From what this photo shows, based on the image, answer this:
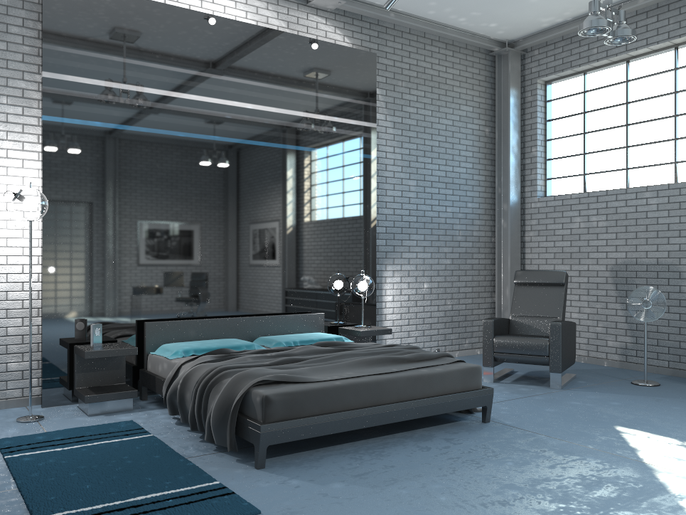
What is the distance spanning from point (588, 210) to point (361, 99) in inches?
117

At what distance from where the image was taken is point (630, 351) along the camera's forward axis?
6.98 m

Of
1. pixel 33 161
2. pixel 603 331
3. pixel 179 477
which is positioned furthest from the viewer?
pixel 603 331

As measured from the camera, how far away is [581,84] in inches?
305

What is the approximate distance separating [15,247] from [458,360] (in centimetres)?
364

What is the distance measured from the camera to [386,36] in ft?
23.9

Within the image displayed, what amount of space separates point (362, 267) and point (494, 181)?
252 cm

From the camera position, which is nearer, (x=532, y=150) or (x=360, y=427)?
(x=360, y=427)

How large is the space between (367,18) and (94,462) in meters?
5.49

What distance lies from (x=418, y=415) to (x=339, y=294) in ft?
8.65

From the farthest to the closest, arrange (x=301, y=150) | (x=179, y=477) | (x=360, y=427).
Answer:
(x=301, y=150) → (x=360, y=427) → (x=179, y=477)

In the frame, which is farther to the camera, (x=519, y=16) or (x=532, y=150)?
(x=532, y=150)

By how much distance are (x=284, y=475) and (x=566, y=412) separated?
2.55 meters

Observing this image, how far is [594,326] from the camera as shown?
24.1 ft

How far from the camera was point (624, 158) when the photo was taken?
23.8 feet

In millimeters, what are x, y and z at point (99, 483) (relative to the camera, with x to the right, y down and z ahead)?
(-1284, 1192, 3311)

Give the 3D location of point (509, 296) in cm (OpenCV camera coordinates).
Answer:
(211, 50, 800)

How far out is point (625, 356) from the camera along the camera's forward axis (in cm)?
703

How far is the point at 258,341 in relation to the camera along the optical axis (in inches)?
230

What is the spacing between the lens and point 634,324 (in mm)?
6943

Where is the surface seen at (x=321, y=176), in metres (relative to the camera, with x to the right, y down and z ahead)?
(-0.22, -0.84, 6.59)

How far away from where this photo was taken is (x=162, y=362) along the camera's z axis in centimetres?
506

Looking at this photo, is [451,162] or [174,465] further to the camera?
[451,162]
